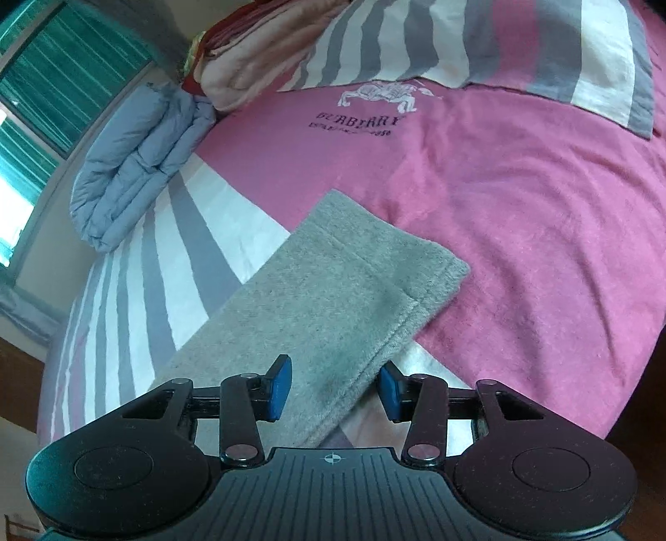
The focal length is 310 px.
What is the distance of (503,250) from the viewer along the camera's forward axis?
162 mm

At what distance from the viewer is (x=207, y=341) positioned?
23.5 centimetres

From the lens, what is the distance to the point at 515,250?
6.20 inches

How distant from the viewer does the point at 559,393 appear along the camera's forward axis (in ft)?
0.369

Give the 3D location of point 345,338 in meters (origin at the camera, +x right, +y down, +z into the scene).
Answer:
(0.006, 0.026, 0.166)

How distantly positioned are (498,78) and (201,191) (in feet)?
1.647

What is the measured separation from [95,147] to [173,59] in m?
0.948

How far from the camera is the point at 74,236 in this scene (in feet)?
4.168

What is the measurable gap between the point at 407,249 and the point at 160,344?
1.050ft

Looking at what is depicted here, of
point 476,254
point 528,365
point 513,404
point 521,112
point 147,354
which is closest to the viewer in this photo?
point 513,404

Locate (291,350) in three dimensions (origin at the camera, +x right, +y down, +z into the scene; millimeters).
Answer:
(-26, 36, 184)

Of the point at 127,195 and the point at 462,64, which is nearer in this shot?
the point at 462,64

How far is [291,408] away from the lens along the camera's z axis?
6.31 inches

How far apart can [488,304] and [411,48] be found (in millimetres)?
370

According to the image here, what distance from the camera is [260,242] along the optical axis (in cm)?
30.7

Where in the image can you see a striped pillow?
(499, 46)

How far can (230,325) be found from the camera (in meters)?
0.230

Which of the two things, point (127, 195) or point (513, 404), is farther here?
point (127, 195)
